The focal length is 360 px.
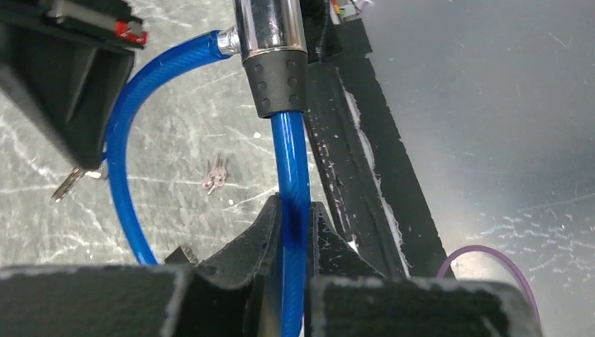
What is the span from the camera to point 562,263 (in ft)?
1.370

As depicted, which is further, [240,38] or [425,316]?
[240,38]

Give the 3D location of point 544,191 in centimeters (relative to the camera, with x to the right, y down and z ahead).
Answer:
(32.0, 2.9, 44.3)

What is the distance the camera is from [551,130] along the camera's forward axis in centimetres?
46.1

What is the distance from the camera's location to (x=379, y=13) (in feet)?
1.821

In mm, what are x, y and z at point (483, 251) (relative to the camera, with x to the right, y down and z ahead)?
(236, 105, 439)

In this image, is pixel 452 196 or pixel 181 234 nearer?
pixel 452 196

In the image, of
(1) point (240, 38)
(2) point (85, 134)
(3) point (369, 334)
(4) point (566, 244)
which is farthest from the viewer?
(4) point (566, 244)

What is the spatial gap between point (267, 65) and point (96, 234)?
21.08 inches

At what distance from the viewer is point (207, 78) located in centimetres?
58.8

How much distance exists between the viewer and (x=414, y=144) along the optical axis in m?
0.491

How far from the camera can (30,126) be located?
2.072 feet

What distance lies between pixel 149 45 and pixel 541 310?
70.7cm

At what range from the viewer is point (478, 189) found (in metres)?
0.459

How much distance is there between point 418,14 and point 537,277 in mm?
408

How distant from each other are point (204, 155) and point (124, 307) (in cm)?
53.5

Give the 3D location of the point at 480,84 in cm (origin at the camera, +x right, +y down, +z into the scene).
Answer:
(26.3, -12.0, 49.6)

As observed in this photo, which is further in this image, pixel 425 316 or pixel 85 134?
pixel 85 134

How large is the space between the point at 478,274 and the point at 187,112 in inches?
18.93

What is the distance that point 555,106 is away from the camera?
468 millimetres

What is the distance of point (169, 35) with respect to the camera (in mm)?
626

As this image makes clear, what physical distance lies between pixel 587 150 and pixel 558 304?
202mm

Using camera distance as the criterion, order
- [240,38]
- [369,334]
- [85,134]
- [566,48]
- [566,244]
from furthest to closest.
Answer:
[566,48] > [566,244] > [85,134] > [240,38] > [369,334]
